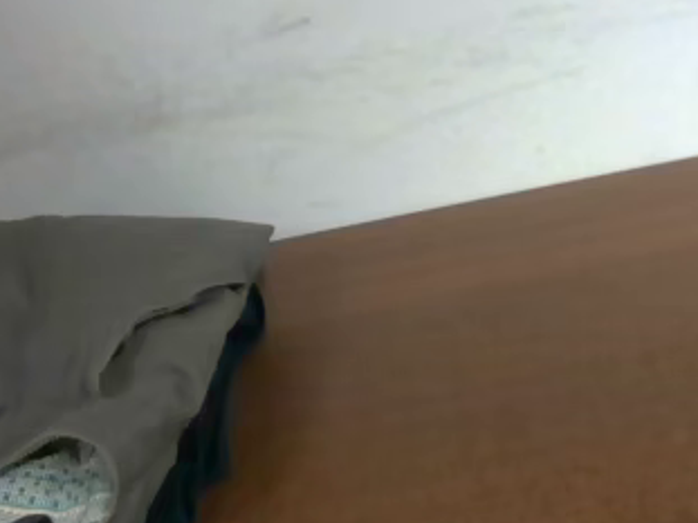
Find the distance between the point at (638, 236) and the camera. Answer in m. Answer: 0.504 meters
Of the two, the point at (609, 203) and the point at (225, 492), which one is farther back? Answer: the point at (609, 203)
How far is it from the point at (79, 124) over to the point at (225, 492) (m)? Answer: 0.356 meters
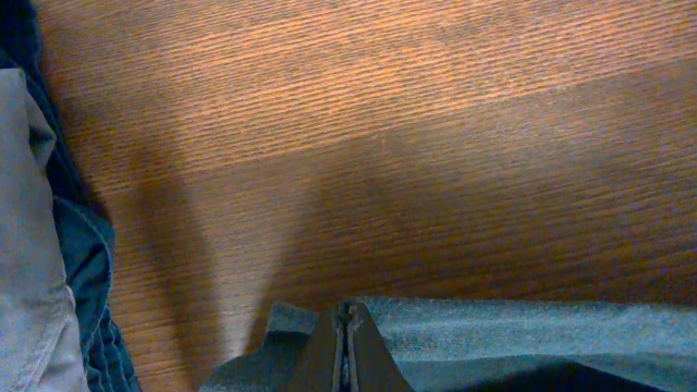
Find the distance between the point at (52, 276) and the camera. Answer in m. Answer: 0.137 meters
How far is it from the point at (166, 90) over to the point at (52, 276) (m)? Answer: 0.100 meters
